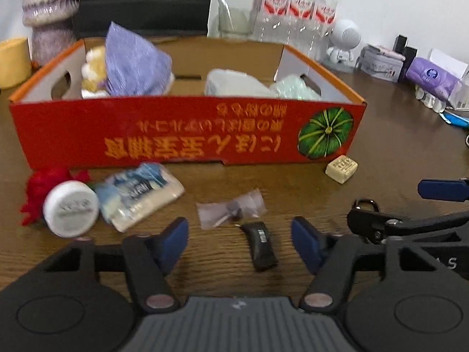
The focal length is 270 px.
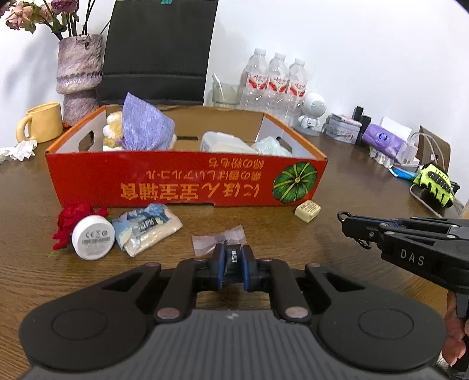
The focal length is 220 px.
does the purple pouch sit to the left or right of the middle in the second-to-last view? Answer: Left
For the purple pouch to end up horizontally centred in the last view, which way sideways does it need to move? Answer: Left
